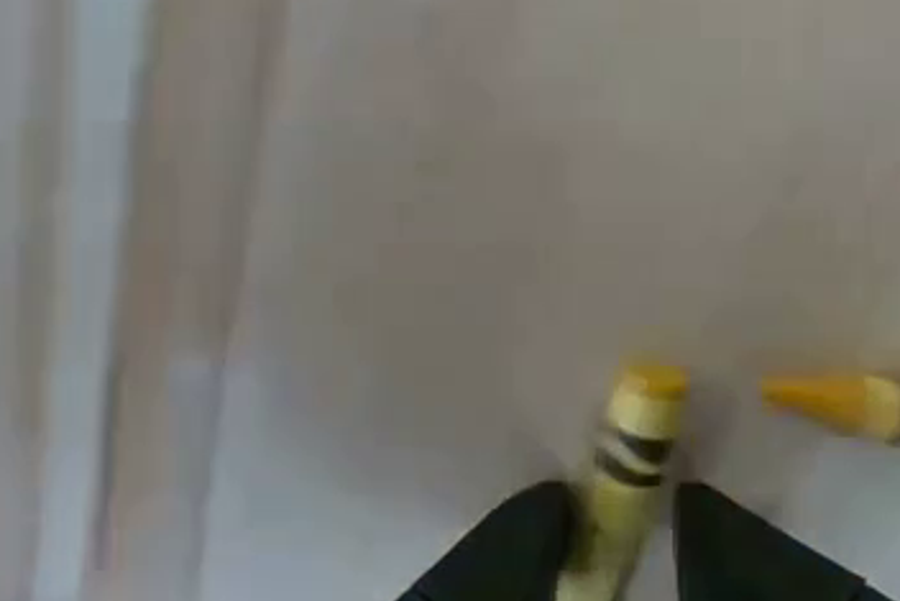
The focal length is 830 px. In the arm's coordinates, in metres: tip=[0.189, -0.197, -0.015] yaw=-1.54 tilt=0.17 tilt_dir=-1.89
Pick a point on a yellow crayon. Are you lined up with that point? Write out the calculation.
Yellow crayon: pixel (614, 476)
Spot straight below the gripper: (619, 528)
Error right in the picture ~ -0.002 m
Error up in the picture ~ 0.010 m
Picture right, in the arm's axes = (cos(yaw), sin(yaw)) = (cos(-1.54), sin(-1.54)) = (0.031, -1.000)
Picture up, in the arm's axes = (-sin(yaw), cos(yaw)) = (1.000, 0.031)
Move = error right * picture right + error up * picture up = -0.002 * (0.031, -1.000) + 0.010 * (1.000, 0.031) = (0.010, 0.002) m
Target = tip + move = (0.189, -0.197) + (0.010, 0.002) = (0.199, -0.195) m
Length of the move = sqrt(0.010**2 + 0.002**2) = 0.010 m
Lined up (within 0.02 m)? 0.010 < 0.02, so yes
